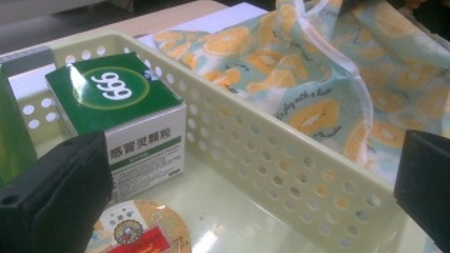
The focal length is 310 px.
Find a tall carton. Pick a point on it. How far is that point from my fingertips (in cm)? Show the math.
Where the fingertips would meet: pixel (248, 143), depth ≈ 11.4 cm
Tall carton: pixel (115, 99), depth ≈ 21.8 cm
Forward = object depth − fingertip depth = 21.8 − 11.4 = 10.4 cm
Right of the fingertips ≈ -8.5 cm
Down from the fingertips ≈ -2.4 cm
Total distance = √(forward² + right² + down²) = √(10.4² + (-8.5)² + (-2.4)²) = 13.6 cm
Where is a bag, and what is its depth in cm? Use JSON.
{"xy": [377, 80], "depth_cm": 34.6}
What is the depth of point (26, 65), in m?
0.246
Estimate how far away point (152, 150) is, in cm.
23.2
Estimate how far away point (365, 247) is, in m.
0.203
